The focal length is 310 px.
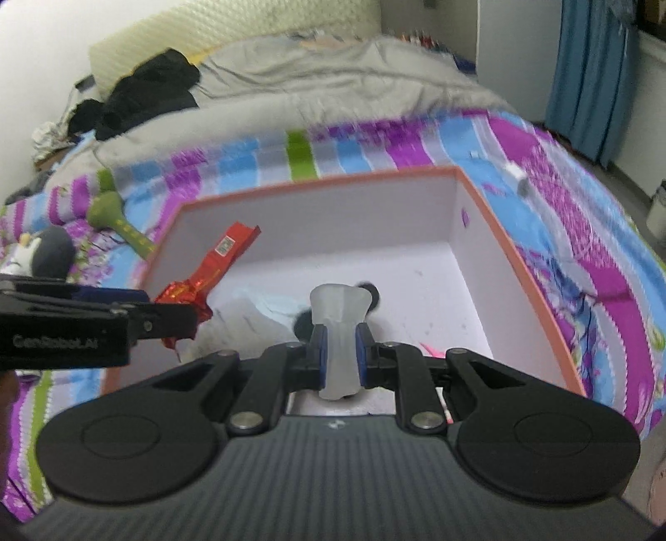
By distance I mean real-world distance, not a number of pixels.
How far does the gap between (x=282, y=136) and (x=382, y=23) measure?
153.6 centimetres

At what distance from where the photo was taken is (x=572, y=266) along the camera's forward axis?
31.7 centimetres

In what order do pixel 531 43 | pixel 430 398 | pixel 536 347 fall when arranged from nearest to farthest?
pixel 430 398 < pixel 536 347 < pixel 531 43

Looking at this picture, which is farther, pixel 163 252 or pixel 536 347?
pixel 163 252

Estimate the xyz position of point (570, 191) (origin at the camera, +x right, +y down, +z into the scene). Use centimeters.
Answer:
(41.0, -12.0, 42.2)

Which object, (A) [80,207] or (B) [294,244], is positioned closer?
(B) [294,244]

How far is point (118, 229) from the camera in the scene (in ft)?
1.575

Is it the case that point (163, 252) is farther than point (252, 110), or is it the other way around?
point (252, 110)

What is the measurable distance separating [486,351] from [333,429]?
0.276 meters

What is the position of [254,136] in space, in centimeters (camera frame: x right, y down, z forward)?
(-17.1, -25.3, 58.4)

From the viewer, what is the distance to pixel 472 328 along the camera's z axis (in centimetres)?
30.4

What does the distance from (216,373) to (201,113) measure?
0.713 m

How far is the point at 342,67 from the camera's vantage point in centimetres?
76.9

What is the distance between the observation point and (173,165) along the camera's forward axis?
0.574 metres

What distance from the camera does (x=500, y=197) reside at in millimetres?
446

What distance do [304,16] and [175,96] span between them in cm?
106.2

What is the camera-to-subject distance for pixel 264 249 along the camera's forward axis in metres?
0.394

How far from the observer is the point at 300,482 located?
0.044 m

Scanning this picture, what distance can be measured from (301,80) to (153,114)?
1.591ft

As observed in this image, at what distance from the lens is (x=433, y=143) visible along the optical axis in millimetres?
566

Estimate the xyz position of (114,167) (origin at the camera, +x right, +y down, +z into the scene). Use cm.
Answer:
(-52.4, -21.8, 56.6)

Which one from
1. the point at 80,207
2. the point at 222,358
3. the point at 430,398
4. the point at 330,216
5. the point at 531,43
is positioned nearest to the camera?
the point at 430,398

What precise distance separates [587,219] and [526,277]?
0.327 metres
